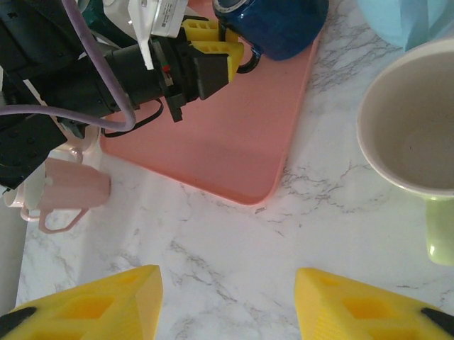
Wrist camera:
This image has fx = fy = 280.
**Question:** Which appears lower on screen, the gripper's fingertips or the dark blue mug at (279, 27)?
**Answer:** The gripper's fingertips

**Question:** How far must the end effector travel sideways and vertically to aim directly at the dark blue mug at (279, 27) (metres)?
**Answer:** Right: 0.048 m, up: 0.087 m

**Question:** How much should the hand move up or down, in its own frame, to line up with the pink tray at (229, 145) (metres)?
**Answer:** Down: 0.042 m

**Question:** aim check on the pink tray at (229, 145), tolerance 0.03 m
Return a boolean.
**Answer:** False

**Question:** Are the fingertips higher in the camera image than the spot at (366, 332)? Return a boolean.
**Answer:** True

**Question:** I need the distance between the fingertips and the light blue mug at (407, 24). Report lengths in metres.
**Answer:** 0.179 m

